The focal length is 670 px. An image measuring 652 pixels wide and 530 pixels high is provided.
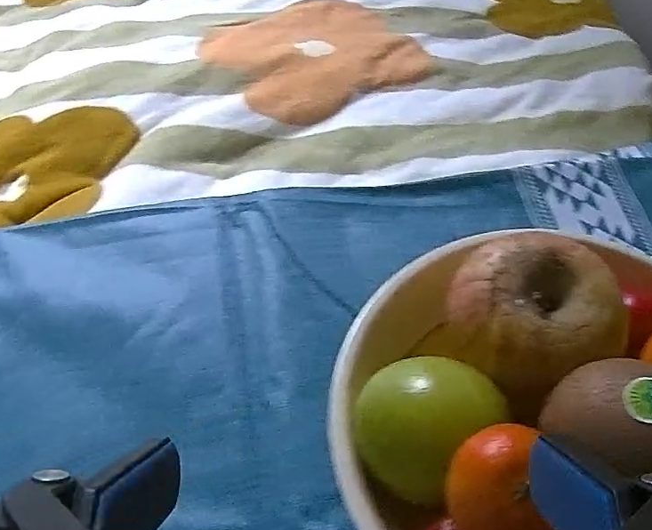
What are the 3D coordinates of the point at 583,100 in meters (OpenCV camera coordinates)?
(0.312, -0.203, 0.750)

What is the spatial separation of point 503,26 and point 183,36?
0.45m

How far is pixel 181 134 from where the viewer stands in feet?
2.31

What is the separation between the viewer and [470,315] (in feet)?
0.79

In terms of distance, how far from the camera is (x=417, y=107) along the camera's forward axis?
765 mm

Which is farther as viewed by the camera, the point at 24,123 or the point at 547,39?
the point at 547,39

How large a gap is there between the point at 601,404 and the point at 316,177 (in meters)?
0.52

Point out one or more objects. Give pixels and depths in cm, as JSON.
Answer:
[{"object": "flowered quilt", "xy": [189, 71], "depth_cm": 78.0}, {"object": "green fruit", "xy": [424, 422], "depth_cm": 21.5}, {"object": "wrinkled apple", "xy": [535, 302], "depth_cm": 23.6}, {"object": "kiwi", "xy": [624, 422], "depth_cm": 19.0}, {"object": "blue cloth", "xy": [55, 356], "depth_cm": 29.0}]

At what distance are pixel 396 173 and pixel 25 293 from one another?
1.468 ft

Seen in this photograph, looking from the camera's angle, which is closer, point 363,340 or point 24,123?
point 363,340

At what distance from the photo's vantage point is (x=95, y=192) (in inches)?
24.87

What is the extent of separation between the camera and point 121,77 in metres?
0.77

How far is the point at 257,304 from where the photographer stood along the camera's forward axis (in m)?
0.31

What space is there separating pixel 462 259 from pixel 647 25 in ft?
3.35

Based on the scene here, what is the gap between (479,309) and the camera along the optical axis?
23.9cm

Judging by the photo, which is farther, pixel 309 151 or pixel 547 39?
pixel 547 39

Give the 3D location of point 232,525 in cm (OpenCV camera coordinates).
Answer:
(-3.7, 10.0, 23.9)

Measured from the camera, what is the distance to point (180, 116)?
2.392 ft
